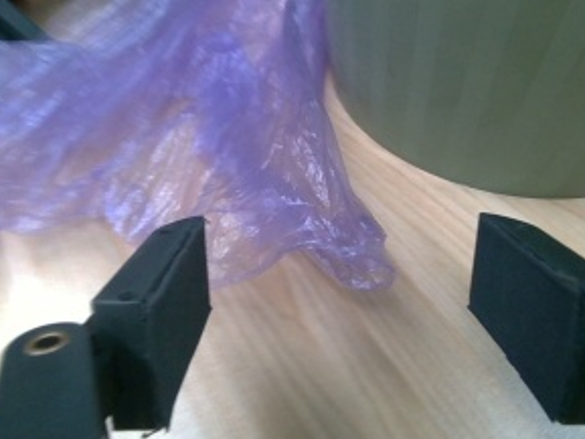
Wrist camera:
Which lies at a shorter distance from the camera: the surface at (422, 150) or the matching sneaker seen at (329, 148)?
Can't see any matching sneaker.

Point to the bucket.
(523, 69)

